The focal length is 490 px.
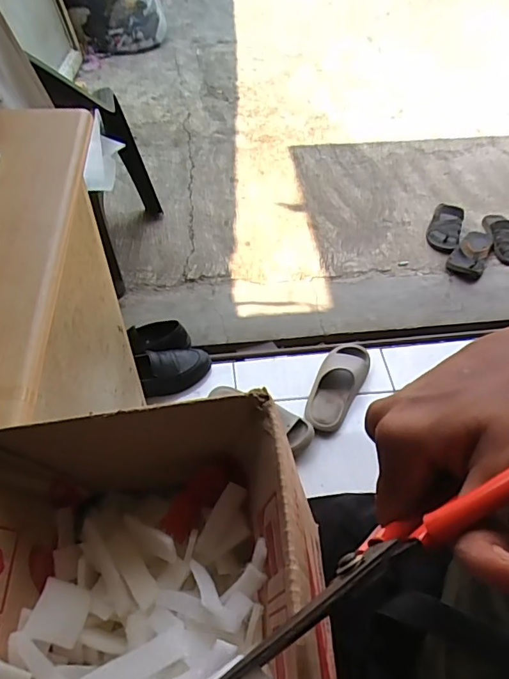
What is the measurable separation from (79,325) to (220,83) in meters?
2.10

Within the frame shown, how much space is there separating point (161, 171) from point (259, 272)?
2.051ft

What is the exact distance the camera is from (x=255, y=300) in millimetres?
1395

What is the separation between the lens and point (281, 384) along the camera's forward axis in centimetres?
122.2

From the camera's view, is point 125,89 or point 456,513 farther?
point 125,89

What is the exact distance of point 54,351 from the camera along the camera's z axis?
1.609ft

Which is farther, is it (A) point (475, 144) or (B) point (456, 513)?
(A) point (475, 144)

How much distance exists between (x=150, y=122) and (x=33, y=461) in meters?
2.00

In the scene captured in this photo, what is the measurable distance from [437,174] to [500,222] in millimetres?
384

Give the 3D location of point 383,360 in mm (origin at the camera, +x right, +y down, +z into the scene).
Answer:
(334, 55, 1258)

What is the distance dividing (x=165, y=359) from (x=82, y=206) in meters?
0.61

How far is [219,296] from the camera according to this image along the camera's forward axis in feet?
4.55

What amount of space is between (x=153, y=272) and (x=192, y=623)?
51.36 inches

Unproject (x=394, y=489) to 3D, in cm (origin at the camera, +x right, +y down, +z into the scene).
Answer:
(6.0, 6.4, 20.9)

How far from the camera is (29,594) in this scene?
260 mm

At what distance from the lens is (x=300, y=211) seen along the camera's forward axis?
1.68 m

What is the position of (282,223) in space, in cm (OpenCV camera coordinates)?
(9.5, -38.9, 163.4)

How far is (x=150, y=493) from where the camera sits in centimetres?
31.1

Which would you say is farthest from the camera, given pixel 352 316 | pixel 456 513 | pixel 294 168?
pixel 294 168

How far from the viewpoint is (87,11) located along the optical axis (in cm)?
221.6

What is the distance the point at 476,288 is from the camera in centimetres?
144.8

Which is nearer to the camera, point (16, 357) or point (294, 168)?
point (16, 357)

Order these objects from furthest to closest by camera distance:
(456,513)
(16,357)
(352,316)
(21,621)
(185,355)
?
(352,316), (185,355), (16,357), (21,621), (456,513)
